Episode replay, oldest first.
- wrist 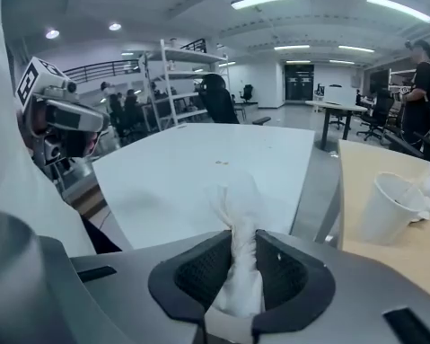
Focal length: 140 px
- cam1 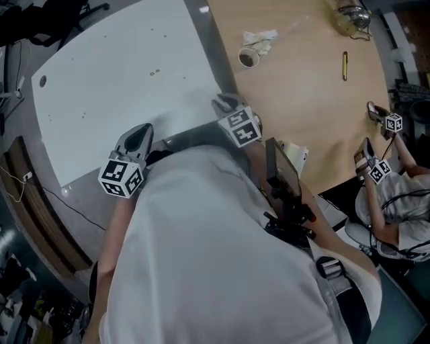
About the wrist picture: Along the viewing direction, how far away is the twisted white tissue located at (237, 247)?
0.11 m
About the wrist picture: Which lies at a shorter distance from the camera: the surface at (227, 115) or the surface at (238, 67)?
The surface at (227, 115)
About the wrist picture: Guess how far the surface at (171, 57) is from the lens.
2.21 m
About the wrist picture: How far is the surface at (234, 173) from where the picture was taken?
0.27 m
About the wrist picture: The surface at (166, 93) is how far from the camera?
2.28 m
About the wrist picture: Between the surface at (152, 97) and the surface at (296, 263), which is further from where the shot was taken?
The surface at (152, 97)
